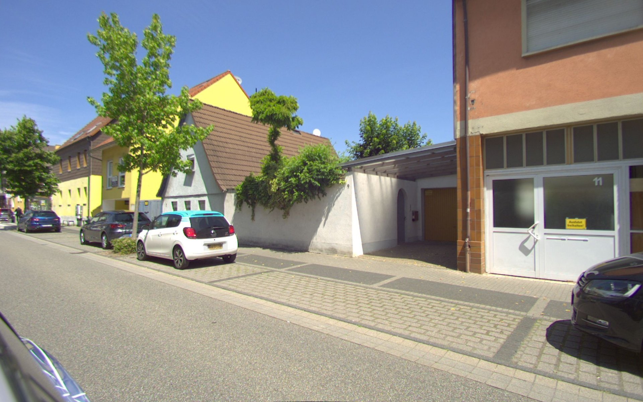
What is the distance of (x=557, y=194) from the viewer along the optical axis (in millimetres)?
7168

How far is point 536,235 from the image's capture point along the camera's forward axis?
7.43 meters

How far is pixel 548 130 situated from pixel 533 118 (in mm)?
409

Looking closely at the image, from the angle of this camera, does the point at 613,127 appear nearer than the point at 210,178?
Yes

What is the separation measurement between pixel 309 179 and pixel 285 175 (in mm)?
1036

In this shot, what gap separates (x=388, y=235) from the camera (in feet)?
38.8

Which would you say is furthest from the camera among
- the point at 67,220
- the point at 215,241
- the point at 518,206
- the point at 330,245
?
the point at 67,220

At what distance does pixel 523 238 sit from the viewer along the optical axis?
7.57 meters

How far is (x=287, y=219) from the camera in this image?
39.5 ft

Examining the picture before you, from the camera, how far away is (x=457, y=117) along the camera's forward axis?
821 centimetres

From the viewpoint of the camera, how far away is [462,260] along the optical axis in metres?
9.01

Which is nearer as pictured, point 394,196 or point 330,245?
point 330,245

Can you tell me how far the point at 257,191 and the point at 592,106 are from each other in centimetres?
985

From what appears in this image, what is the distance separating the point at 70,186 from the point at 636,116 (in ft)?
121

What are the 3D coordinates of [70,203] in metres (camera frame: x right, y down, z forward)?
(-22.39, 0.36, 30.35)

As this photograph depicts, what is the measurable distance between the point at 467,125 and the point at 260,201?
292 inches

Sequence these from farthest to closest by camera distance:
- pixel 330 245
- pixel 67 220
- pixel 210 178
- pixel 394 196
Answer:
pixel 67 220 > pixel 210 178 > pixel 394 196 > pixel 330 245

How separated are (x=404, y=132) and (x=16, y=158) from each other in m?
25.2

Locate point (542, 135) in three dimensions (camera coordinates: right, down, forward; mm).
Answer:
(4987, -1373, 7386)

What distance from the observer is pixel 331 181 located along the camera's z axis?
34.8ft

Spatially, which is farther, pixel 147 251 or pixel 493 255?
pixel 147 251

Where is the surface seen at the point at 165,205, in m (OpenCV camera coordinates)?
(-8.33, 0.29, 18.51)

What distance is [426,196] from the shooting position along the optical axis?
552 inches
